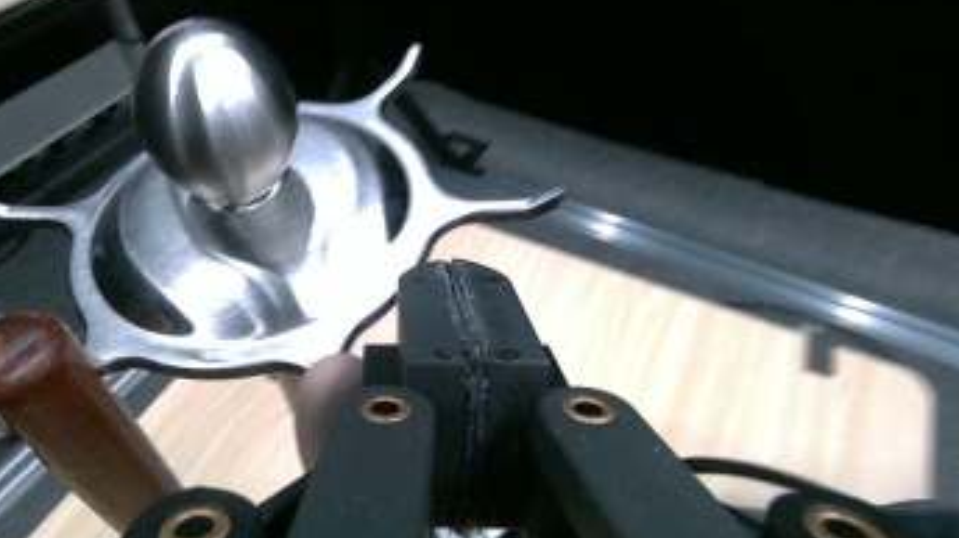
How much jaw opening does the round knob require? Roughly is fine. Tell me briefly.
Measured across, the round knob comes to 34 mm.

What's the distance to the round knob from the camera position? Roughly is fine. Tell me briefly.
Measured from the camera, the round knob is 109 mm away.

